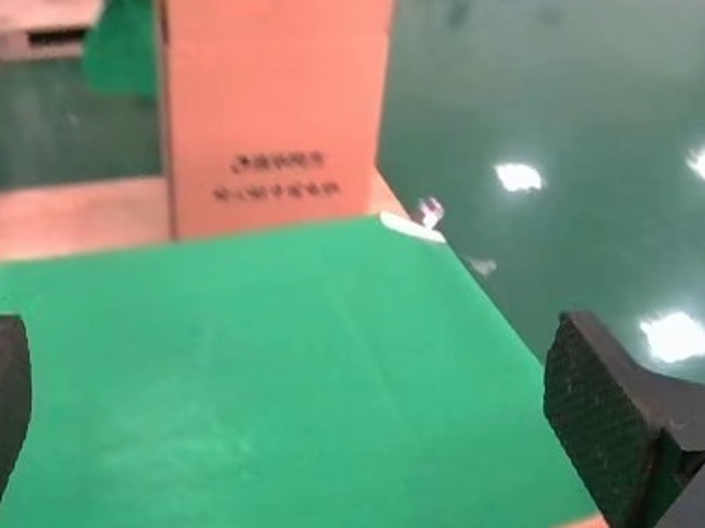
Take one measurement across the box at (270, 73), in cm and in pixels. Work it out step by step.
Real size ~ 37.8 cm
Opposite edges: (162, 78), (385, 68)
Size in the image = sqrt((385 - 162)**2 + (78 - 68)**2) = 223 px
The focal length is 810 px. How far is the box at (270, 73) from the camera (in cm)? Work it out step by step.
Depth = focal length * real size / size in the image = 810 * 37.8 / 223 = 137.3 cm
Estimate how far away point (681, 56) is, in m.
2.342
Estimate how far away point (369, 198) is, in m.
1.547
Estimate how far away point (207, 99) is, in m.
1.378
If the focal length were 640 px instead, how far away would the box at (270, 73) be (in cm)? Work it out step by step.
Depth = focal length * real size / size in the image = 640 * 37.8 / 223 = 108.5 cm
